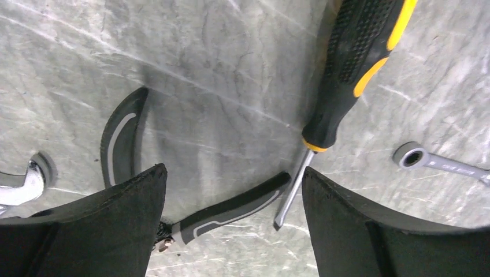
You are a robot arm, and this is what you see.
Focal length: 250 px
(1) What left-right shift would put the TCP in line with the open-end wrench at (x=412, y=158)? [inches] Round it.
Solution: Right: 5 inches
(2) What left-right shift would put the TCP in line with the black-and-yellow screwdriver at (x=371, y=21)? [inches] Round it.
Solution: Right: 2 inches
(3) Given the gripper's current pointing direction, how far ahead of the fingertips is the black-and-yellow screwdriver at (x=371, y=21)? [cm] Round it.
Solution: 2 centimetres
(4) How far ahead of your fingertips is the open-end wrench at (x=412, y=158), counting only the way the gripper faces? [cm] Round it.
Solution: 3 centimetres
